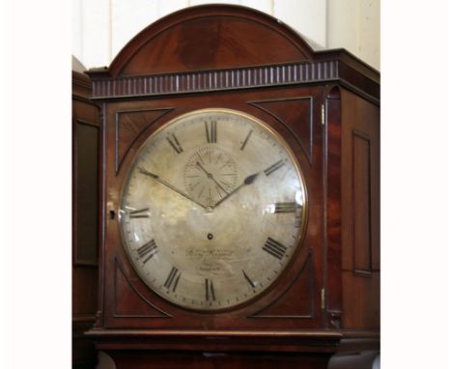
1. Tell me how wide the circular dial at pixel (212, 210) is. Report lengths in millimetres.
320mm
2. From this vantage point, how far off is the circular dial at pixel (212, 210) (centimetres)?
205.0cm
